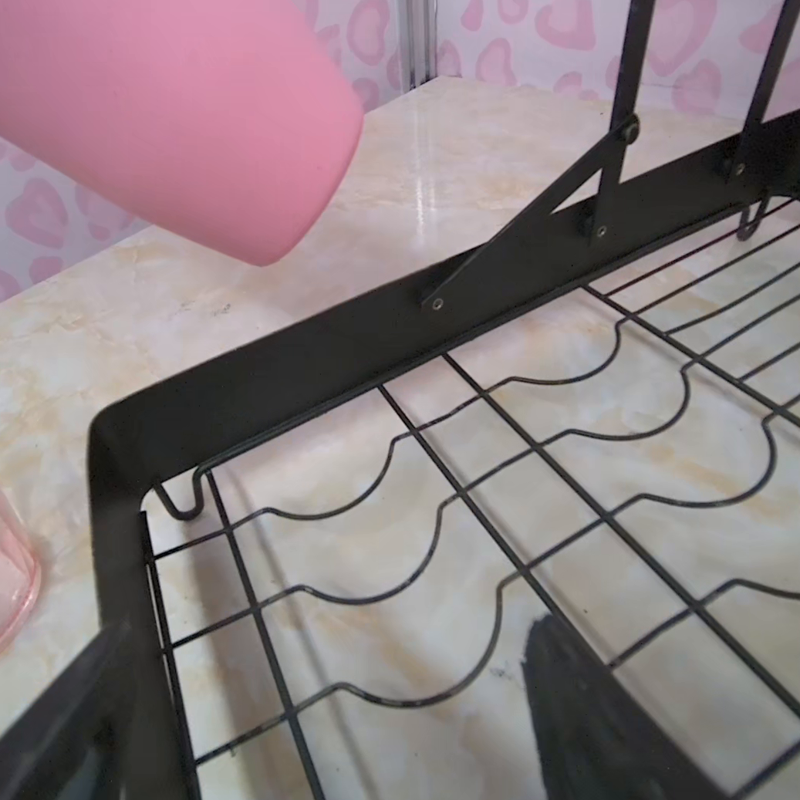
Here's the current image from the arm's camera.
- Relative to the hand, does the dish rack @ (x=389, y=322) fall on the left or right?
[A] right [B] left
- [A]
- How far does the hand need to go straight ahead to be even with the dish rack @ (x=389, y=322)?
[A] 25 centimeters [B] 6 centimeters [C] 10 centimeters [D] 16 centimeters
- [D]
